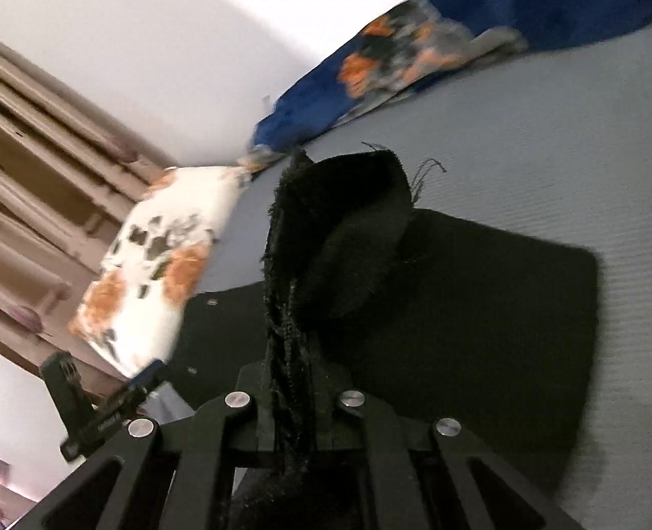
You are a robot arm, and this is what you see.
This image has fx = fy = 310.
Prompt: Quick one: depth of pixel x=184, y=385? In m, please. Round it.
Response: 0.42 metres

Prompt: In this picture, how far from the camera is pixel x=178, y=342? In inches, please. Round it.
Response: 19 inches

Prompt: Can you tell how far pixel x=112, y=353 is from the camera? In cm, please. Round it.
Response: 64 centimetres

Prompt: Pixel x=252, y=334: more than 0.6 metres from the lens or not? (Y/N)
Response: N

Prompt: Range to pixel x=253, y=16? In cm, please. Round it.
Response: 45 centimetres

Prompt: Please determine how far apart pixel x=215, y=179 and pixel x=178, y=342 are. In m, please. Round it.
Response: 0.46 metres

